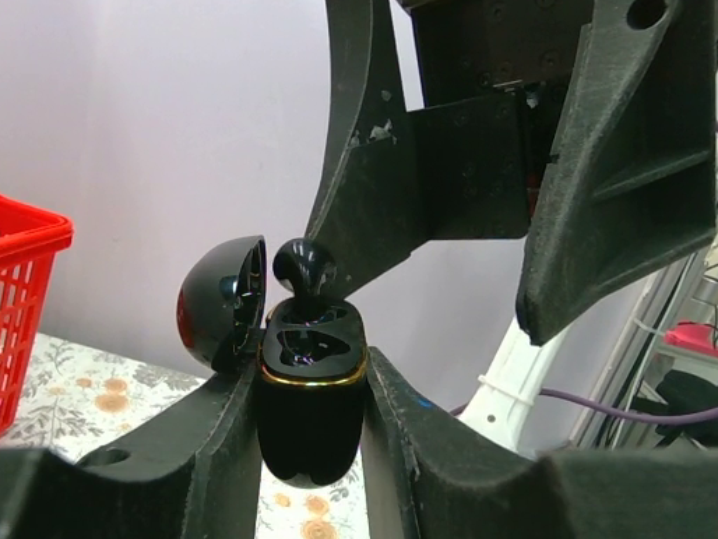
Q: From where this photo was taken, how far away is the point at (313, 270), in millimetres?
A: 140
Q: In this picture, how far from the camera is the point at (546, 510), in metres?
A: 0.035
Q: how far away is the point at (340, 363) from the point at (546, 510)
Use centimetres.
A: 8.3
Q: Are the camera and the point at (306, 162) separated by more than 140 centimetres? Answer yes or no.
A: no
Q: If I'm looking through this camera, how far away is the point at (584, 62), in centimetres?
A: 13.5
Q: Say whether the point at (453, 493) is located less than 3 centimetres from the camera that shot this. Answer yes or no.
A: no
